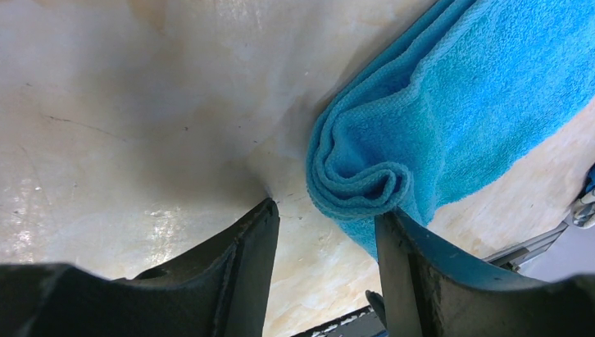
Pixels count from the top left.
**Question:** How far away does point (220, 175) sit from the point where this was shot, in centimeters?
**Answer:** It's roughly 12.8 centimeters from the lens.

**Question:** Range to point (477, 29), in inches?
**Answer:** Estimated at 5.0 inches.

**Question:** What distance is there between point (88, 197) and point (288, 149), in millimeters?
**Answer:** 67 millimeters or so.

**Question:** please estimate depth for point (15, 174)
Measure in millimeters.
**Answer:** Roughly 94 millimeters from the viewpoint.

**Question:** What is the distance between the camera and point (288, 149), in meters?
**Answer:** The depth is 0.138 meters.

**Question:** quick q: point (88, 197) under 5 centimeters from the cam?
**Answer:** No.

